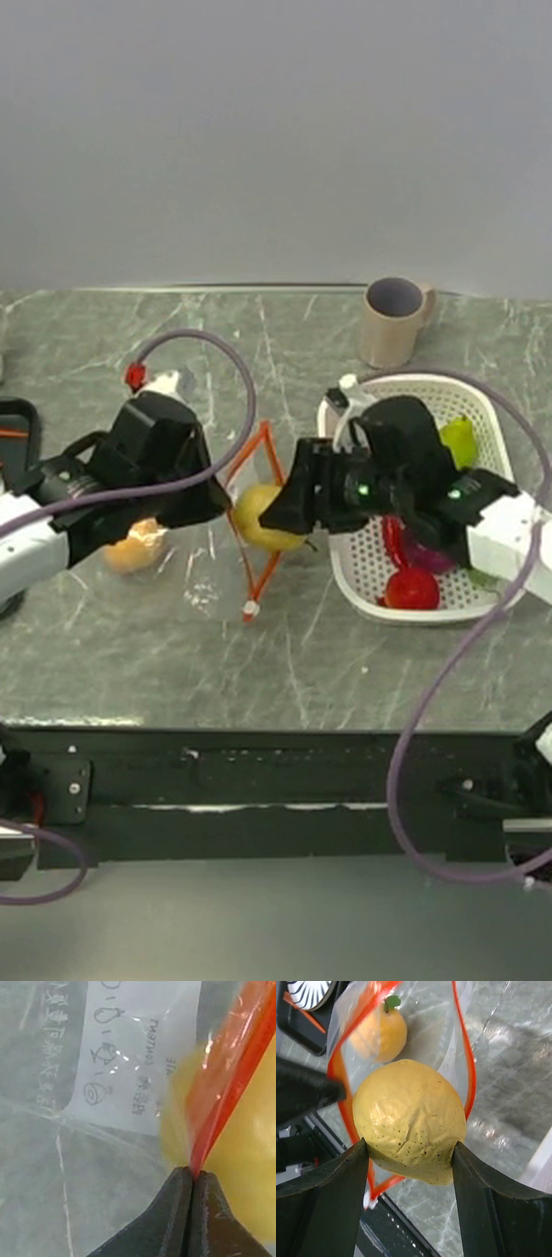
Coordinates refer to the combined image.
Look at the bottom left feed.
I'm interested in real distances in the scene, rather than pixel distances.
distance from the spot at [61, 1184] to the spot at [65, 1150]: 0.8 inches
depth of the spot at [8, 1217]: 11.9 inches
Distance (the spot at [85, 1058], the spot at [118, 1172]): 2.7 inches
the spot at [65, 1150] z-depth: 12.1 inches
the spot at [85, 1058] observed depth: 11.9 inches
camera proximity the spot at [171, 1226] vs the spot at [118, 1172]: the spot at [171, 1226]
